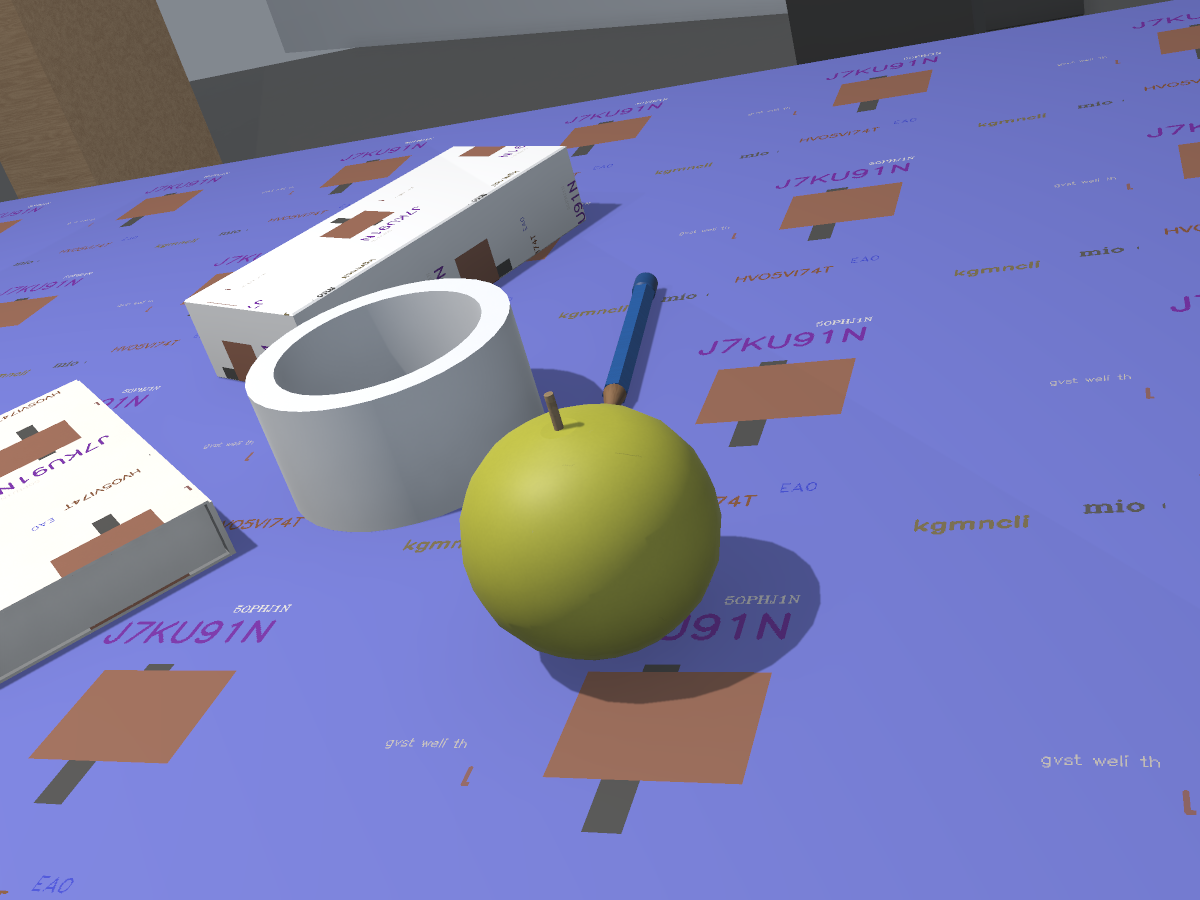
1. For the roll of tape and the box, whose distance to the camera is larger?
box
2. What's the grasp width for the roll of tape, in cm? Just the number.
9.2
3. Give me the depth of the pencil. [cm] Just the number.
50.0
